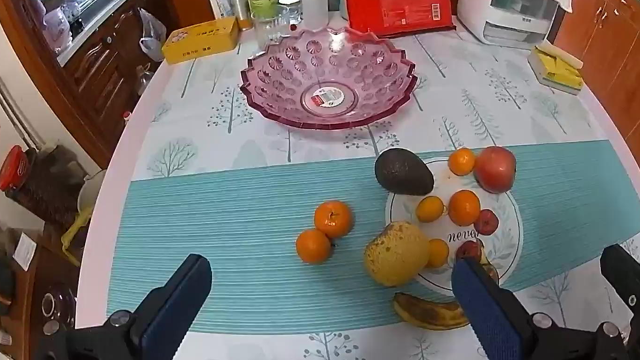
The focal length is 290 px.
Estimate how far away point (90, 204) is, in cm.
105.2
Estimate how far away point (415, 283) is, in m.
0.308
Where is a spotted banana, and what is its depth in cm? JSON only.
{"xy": [428, 313], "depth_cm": 26.4}
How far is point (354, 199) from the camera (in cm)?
37.3
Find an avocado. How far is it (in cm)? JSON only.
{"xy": [402, 171], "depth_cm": 33.8}
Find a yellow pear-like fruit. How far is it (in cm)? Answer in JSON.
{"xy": [395, 253], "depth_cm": 26.9}
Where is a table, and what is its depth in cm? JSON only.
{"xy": [564, 103], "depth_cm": 48.5}
